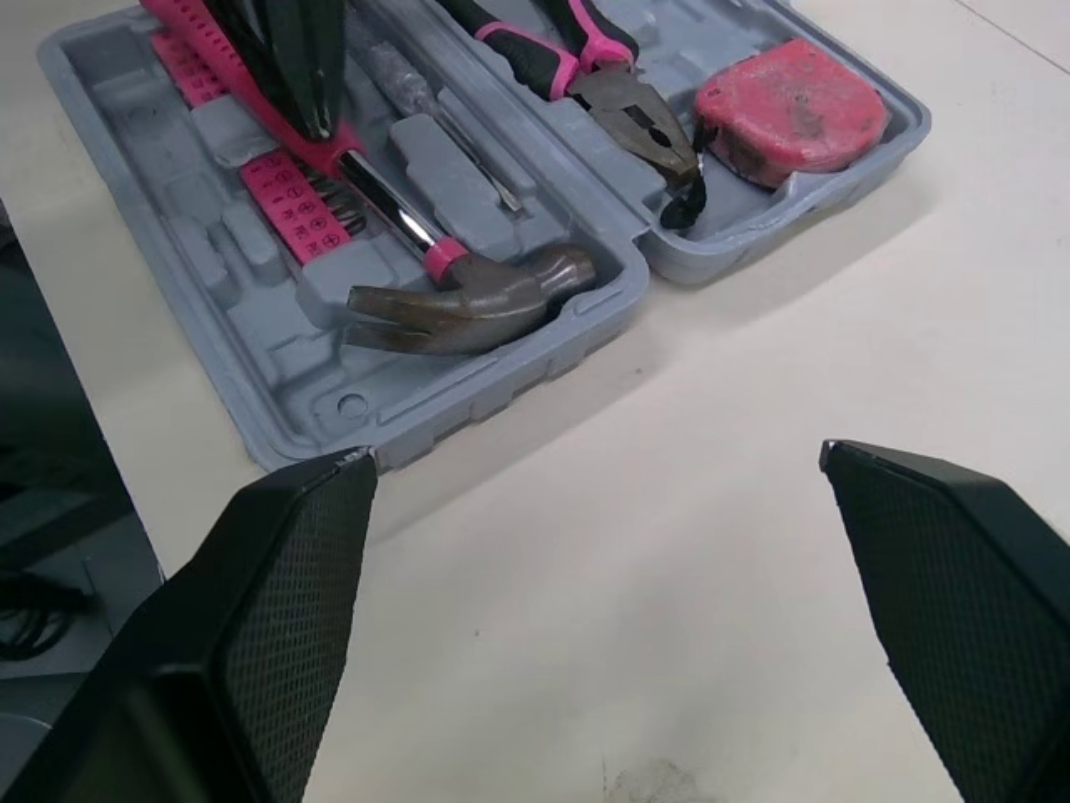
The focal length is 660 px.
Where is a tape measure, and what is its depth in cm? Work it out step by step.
Location: (789, 107)
Edge pixels: (718, 157), (860, 75)
Apparent size = √((860 - 718)² + (157 - 75)²) = 164 px
Actual size ≈ 6.1 cm
Depth = focal length · actual size / apparent size = 660 · 6.1 / 164 = 24.5 cm
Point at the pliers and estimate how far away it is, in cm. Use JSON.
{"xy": [582, 64], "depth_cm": 24.6}
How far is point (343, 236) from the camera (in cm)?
19.8
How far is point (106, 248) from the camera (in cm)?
20.8
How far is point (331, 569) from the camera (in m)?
0.081
